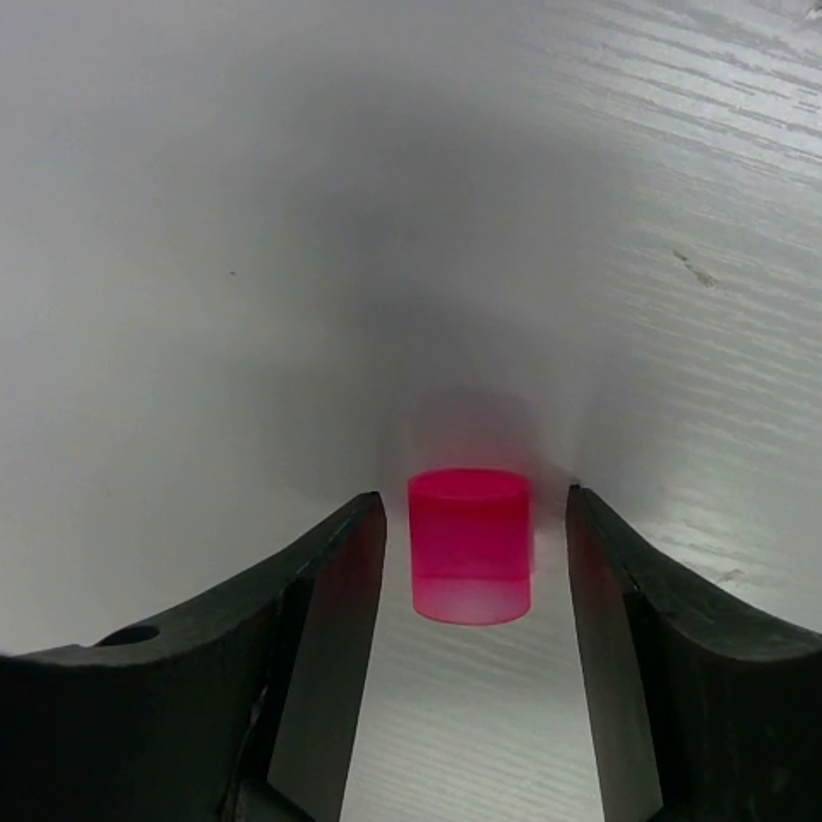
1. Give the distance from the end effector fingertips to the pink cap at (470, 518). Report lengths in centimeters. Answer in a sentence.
From the end effector fingertips to the pink cap at (470, 518) it is 1.1 centimeters.
